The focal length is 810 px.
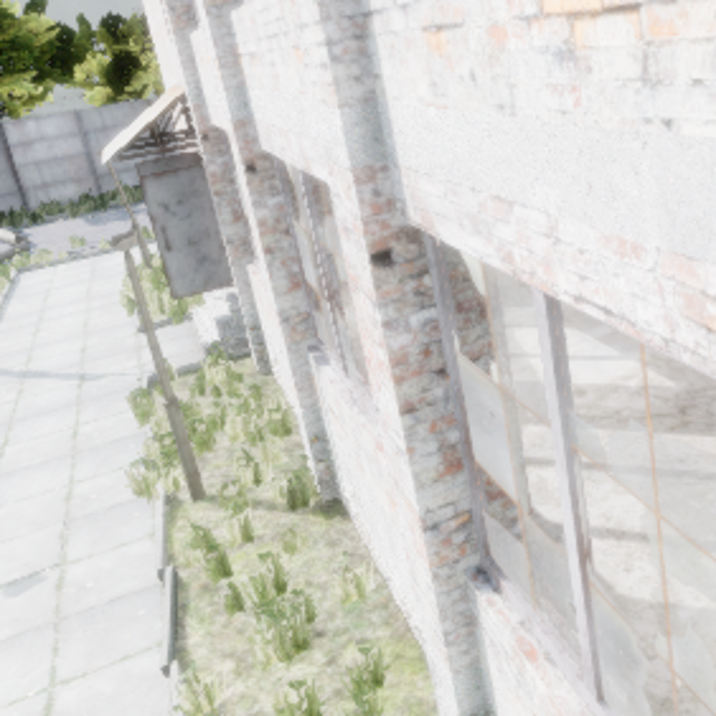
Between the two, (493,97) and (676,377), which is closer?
(493,97)

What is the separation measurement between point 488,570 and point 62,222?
30.2 metres

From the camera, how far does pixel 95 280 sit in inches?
881

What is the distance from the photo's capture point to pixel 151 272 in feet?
67.5

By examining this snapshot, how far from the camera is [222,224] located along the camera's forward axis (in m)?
12.9

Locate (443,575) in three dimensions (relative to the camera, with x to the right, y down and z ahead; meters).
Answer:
(0.55, 1.27, 4.98)

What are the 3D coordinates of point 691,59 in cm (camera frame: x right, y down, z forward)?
(73, -66, 164)

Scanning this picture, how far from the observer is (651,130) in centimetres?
186

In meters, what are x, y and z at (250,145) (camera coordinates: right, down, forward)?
(-1.03, -2.17, 8.26)

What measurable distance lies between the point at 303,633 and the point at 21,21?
34483 millimetres

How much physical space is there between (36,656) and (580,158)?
7895mm

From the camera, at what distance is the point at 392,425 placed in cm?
482

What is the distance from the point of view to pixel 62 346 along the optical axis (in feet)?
57.4

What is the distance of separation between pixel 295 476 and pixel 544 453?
3.35 meters

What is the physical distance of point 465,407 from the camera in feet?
14.9

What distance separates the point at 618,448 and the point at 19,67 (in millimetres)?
34933

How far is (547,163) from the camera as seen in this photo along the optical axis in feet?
7.99

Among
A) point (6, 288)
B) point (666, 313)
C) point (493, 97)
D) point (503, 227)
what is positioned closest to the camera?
point (666, 313)

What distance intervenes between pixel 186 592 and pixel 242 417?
3.19 m

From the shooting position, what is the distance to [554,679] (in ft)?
13.4

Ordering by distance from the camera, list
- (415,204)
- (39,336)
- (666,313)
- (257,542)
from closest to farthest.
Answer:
(666,313) < (415,204) < (257,542) < (39,336)

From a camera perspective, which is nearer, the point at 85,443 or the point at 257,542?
the point at 257,542

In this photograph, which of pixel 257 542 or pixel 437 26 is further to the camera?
pixel 257 542
